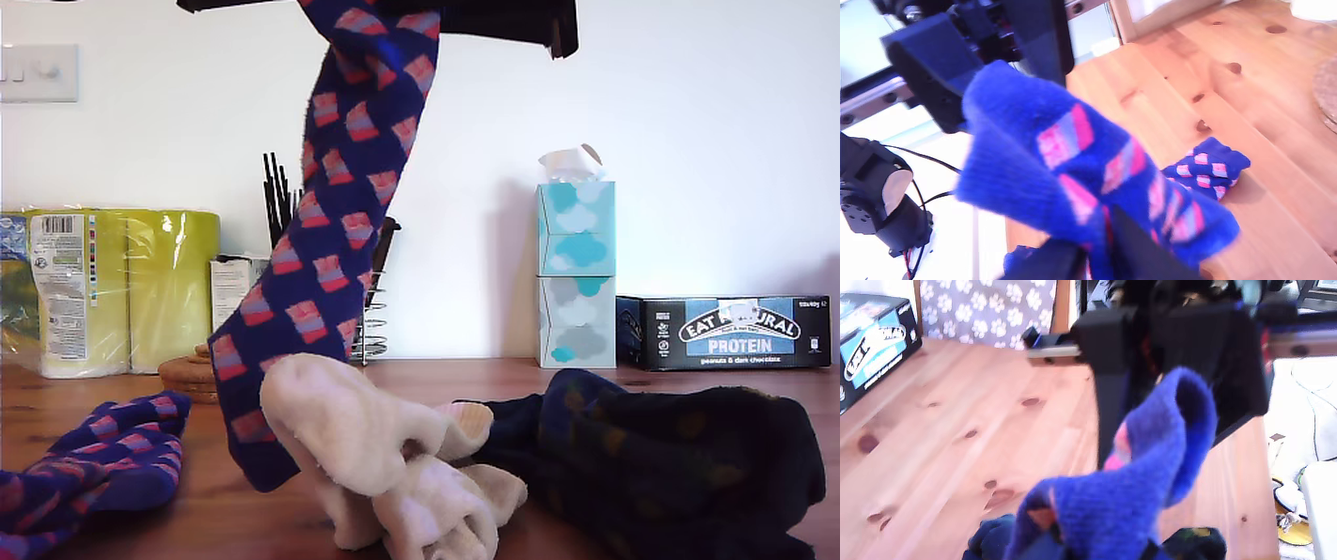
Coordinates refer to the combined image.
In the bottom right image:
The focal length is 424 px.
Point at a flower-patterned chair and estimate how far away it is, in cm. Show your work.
Position in the image: (992, 287)
Edges: (915, 289), (1074, 289)
Span in pixels = 1074 - 915 = 159 px
Actual span ≈ 31.8 cm
Depth = focal length × actual span / span in pixels = 424 × 31.8 / 159 = 84.8 cm
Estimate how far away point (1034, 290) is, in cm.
78.6
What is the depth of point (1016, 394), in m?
0.672
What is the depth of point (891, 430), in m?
0.599
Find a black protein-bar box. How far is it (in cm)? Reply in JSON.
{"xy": [851, 349], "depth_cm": 62.9}
